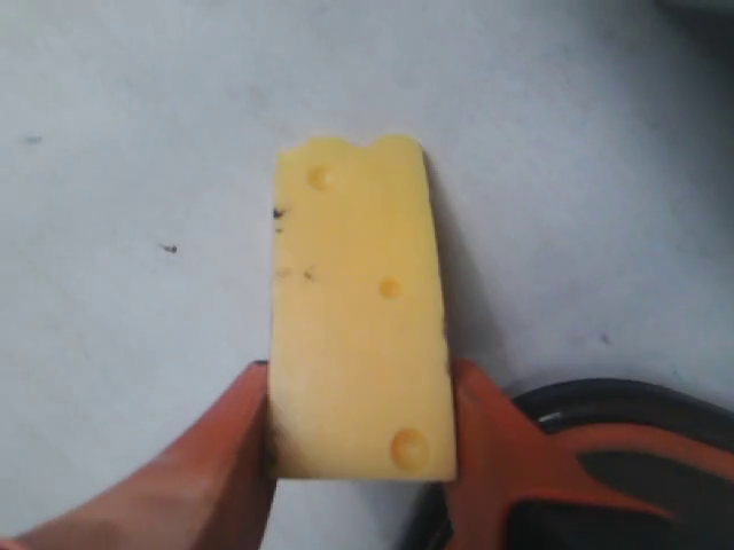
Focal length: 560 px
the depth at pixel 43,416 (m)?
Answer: That's 0.155 m.
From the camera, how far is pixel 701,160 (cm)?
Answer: It's 12.4 cm away.
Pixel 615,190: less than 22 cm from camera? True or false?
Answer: True.
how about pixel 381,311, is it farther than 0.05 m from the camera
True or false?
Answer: True.
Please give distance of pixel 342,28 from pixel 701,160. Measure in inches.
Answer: Around 3.2 in, point to point.
